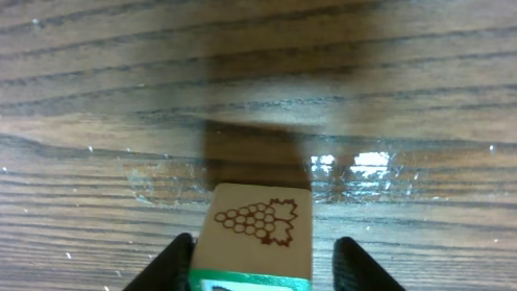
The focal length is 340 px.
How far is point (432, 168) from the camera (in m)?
0.096
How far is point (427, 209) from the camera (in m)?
0.104
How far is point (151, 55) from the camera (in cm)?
8.6
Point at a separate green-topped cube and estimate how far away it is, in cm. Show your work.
Pixel: (250, 274)
Endpoints: (195, 250), (311, 250)
Apparent span = 311 - 195 = 116 px
True span ≈ 2.8 cm
Distance = focal length · true span / apparent span = 340 · 2.8 / 116 = 8.2 cm
